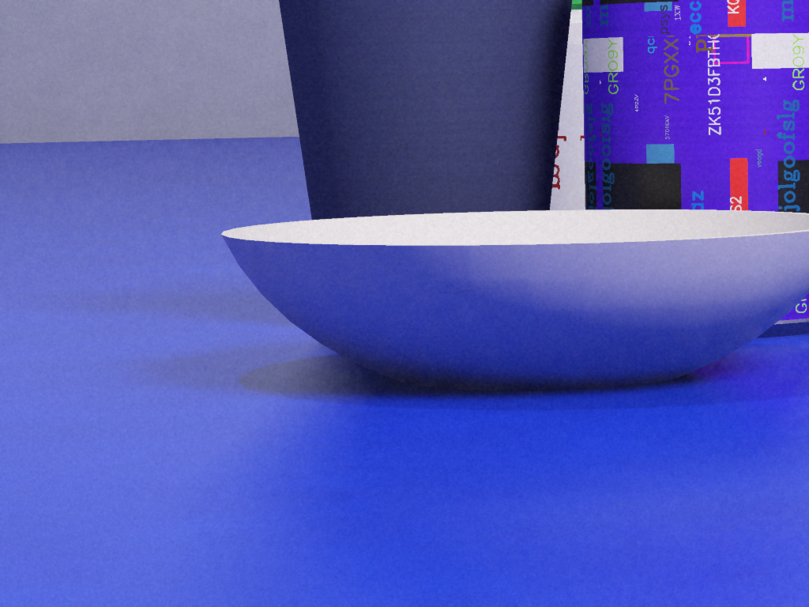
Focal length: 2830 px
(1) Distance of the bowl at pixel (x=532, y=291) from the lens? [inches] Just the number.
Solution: 25.2
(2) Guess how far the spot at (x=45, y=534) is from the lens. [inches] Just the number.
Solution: 18.8
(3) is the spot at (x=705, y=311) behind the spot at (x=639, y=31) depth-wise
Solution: no
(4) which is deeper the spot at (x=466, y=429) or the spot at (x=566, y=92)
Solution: spot at (x=566, y=92)
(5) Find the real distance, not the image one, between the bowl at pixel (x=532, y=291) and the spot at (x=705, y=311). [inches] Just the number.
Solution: 1.7
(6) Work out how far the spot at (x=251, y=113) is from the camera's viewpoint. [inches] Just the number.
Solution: 149.8
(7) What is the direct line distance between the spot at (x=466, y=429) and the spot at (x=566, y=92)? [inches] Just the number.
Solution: 17.1
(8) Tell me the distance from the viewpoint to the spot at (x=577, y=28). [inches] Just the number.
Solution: 40.3
